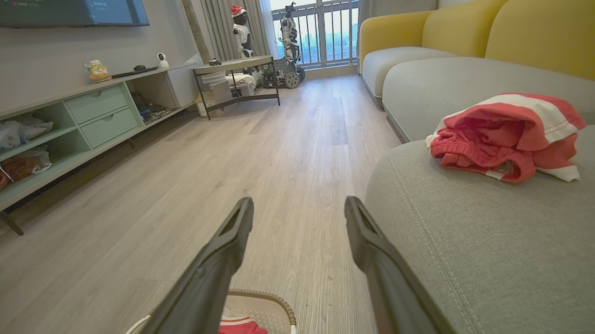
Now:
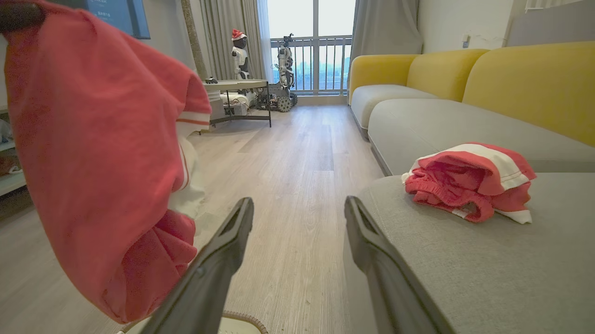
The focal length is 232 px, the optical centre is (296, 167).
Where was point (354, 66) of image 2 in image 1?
[363, 31]
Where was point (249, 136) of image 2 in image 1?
[258, 117]
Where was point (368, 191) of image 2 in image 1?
[388, 160]
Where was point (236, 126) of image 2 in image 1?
[244, 108]
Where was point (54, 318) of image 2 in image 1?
[89, 305]
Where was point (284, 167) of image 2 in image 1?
[296, 144]
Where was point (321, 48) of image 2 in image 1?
[326, 15]
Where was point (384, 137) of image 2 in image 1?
[400, 103]
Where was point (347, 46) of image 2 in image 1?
[354, 10]
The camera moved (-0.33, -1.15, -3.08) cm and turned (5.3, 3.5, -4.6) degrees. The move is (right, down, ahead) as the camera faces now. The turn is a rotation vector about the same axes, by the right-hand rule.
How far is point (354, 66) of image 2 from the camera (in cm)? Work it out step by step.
In image 1: (363, 31)
Lens distortion: small
Without the rotation = (363, 31) rotated by (-5.3, -3.5, 4.6) degrees = (354, 65)
Shift in y = 65 - 66 = -1 px, too small to triangulate
Depth by eye ~ 284.5 cm
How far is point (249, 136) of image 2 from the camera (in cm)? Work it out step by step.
In image 1: (258, 117)
Lens distortion: small
Without the rotation = (258, 117) rotated by (-5.3, -3.5, 4.6) degrees = (247, 135)
Shift in x = 247 - 249 = -2 px, too small to triangulate
Depth by eye ~ 222.3 cm
